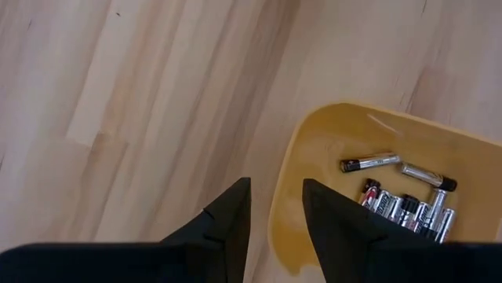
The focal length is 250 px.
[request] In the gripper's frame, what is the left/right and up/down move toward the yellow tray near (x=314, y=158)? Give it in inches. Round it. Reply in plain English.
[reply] The alignment correction needed for the yellow tray near (x=314, y=158) in gripper coordinates is 1 inch right and 1 inch down.
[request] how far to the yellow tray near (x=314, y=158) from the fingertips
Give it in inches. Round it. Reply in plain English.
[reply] Distance from the claw tips to the yellow tray near (x=314, y=158) is estimated at 4 inches.
